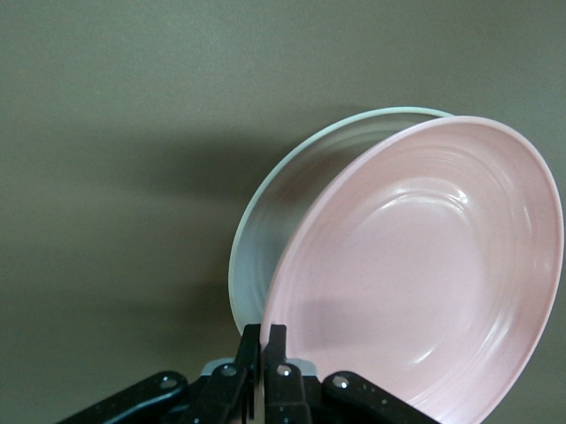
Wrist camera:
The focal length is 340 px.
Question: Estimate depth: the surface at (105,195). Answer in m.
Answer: The depth at the surface at (105,195) is 0.188 m.

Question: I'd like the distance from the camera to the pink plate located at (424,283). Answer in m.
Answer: The depth of the pink plate located at (424,283) is 0.203 m.

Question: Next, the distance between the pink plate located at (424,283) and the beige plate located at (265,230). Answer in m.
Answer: The Euclidean distance from the pink plate located at (424,283) to the beige plate located at (265,230) measures 0.100 m.

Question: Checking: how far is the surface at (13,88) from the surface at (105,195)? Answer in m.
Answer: Going straight from the surface at (13,88) to the surface at (105,195) covers 0.064 m.

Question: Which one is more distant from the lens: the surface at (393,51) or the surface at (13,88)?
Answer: When the surface at (393,51) and the surface at (13,88) are compared by camera distance, the farther is the surface at (393,51).

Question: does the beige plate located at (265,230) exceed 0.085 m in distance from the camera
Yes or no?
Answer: Yes

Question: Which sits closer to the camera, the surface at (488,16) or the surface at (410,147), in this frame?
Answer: Of the surface at (410,147) and the surface at (488,16), the one nearer the lens is the surface at (410,147).

